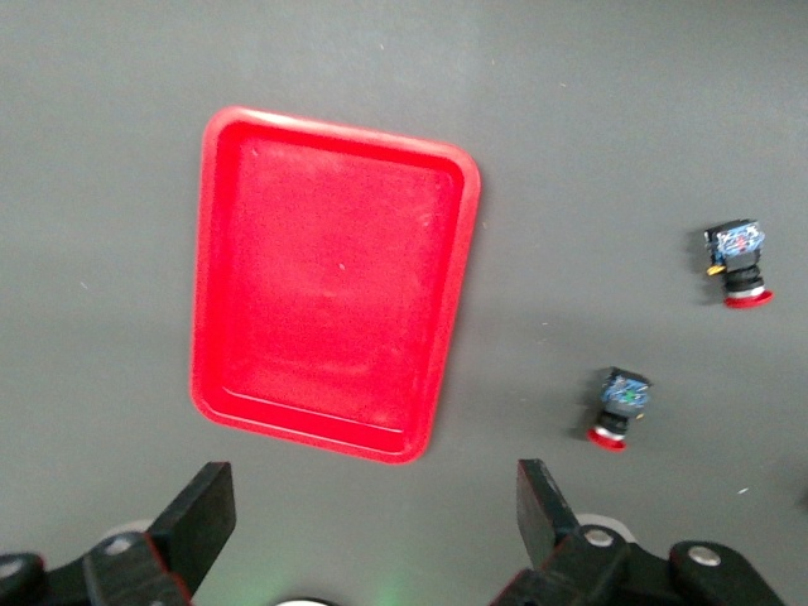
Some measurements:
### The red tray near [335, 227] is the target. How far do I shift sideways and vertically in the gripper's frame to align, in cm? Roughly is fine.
left 6 centimeters and up 11 centimeters

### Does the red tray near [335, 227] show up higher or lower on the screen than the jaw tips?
higher

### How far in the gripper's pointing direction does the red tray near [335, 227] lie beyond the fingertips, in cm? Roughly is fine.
~34 centimeters

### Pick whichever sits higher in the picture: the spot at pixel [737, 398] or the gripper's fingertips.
the spot at pixel [737, 398]

